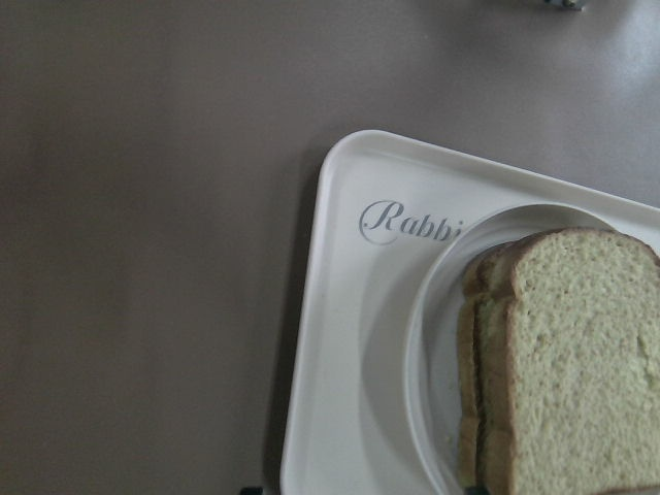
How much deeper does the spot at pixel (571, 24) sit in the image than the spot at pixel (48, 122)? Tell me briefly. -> Just about 0.120 m.
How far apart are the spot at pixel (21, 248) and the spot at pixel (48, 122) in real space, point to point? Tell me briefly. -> Approximately 0.061 m.
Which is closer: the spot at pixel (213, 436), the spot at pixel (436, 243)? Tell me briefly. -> Should be the spot at pixel (213, 436).
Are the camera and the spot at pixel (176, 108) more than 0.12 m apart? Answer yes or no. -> Yes.
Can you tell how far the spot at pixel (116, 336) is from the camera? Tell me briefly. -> Approximately 0.226 m.
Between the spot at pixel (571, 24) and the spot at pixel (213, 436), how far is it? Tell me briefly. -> Around 0.364 m.
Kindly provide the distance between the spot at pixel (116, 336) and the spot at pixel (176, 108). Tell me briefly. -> ~0.118 m
